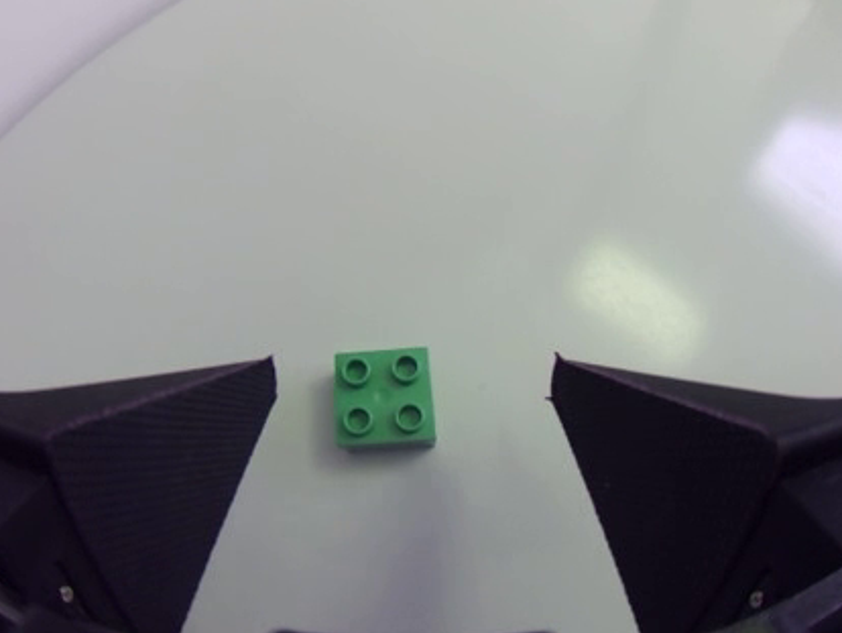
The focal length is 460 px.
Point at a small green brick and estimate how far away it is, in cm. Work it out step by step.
Pixel: (383, 408)
Endpoints: (382, 351), (385, 447)
Span in pixels = √((385 - 382)² + (447 - 351)²) = 96 px
True span ≈ 3.1 cm
Distance from the camera = focal length × true span / span in pixels = 460 × 3.1 / 96 = 14.9 cm
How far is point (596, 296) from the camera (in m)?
0.174
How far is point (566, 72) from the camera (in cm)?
24.0
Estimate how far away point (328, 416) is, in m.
0.157
